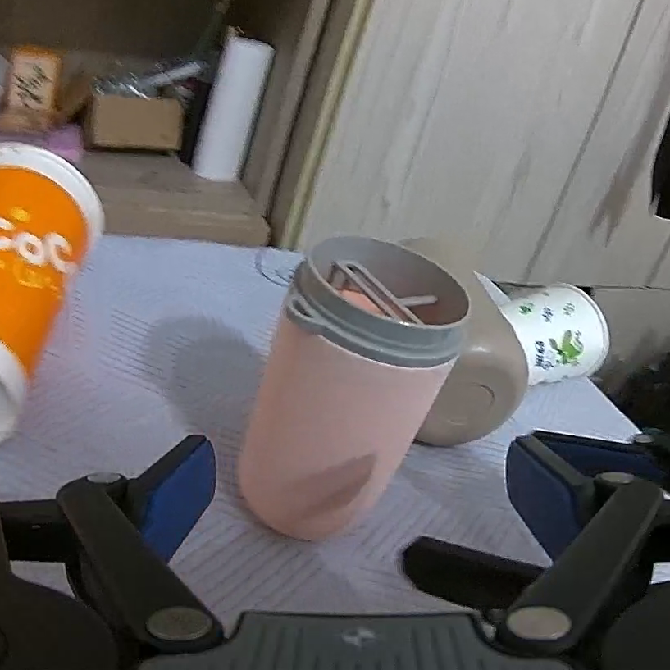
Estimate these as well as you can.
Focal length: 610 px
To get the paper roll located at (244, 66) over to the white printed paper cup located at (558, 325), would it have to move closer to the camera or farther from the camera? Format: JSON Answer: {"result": "closer"}
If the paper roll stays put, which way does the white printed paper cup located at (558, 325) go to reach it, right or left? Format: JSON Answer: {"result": "left"}
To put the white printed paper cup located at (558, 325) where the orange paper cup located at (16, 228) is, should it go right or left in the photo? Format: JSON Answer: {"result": "left"}
